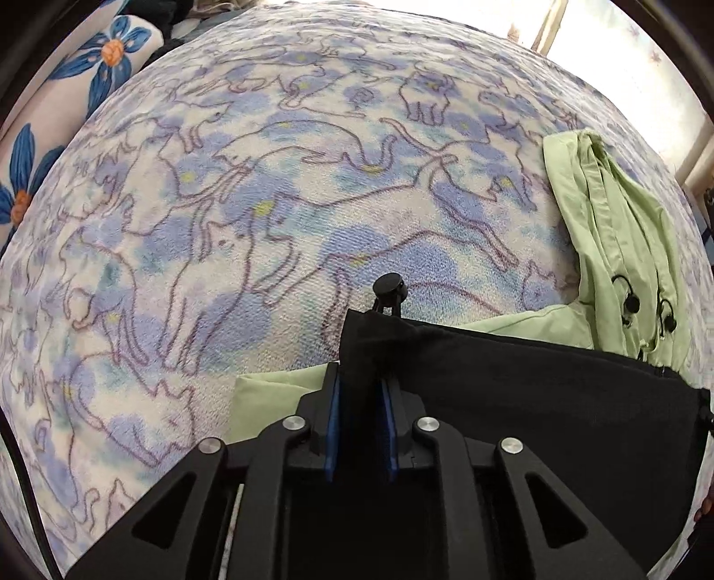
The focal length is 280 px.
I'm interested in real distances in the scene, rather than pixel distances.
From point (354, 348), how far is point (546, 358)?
11.0 cm

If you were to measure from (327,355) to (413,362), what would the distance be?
44 millimetres

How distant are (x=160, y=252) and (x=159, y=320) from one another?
0.05m

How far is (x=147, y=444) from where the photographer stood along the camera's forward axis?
109 mm

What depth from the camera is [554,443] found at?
0.11 metres

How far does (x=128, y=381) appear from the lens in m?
0.12

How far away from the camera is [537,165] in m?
0.20

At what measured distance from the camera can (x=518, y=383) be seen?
123mm

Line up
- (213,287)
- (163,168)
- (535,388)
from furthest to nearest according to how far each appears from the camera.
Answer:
1. (163,168)
2. (213,287)
3. (535,388)

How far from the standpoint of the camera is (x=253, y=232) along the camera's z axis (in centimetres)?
16.2

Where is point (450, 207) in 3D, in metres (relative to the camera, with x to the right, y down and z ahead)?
(0.065, -0.065, 0.173)

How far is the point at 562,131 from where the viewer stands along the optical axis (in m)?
0.23

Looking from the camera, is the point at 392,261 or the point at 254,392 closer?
the point at 254,392

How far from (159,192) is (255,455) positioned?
0.690ft

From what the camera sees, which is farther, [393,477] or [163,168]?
[163,168]

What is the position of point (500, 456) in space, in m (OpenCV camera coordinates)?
(0.041, 0.043, 0.061)

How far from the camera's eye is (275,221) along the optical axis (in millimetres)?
165

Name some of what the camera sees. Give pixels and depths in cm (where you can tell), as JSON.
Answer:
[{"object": "black cord stopper", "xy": [389, 286]}, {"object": "hem", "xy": [536, 393], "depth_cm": 12.1}]
